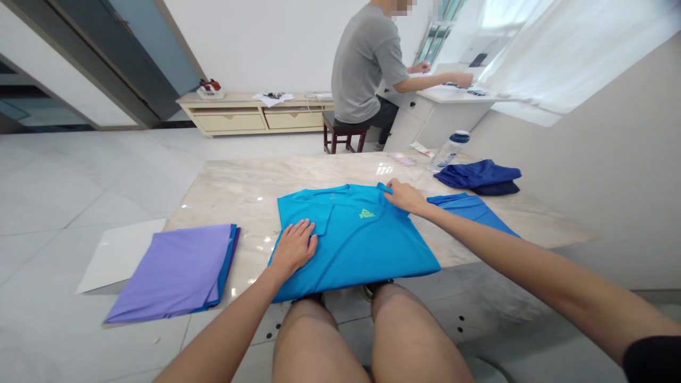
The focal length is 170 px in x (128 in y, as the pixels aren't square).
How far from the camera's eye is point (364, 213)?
553 mm

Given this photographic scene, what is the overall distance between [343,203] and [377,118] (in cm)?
96.8

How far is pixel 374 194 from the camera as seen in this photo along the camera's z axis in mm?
623

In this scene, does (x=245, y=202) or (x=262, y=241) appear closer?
(x=262, y=241)

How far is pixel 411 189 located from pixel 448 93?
3.022ft

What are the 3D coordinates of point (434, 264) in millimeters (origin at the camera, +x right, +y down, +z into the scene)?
(257, 255, 440)

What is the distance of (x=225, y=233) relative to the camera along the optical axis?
17.54 inches

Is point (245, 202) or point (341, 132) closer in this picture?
point (245, 202)

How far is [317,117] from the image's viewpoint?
168.6 cm

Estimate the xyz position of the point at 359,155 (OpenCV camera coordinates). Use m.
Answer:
(0.114, -0.247, 0.848)

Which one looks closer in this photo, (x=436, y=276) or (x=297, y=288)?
(x=297, y=288)

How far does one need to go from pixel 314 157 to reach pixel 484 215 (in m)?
0.735

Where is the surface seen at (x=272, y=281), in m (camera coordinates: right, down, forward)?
(-0.126, 0.232, 0.324)

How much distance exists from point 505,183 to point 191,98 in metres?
2.326

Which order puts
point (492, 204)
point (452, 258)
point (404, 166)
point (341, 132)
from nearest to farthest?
point (452, 258) → point (492, 204) → point (404, 166) → point (341, 132)

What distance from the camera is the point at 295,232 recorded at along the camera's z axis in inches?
17.85

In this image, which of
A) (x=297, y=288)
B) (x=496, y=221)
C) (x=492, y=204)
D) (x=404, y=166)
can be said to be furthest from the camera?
(x=404, y=166)

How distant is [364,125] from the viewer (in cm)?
118.6

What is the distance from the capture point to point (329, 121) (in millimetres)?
1246

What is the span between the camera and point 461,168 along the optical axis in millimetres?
708

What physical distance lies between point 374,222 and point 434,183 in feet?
1.317

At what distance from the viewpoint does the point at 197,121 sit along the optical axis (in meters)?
1.620

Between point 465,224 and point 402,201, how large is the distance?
0.471 feet
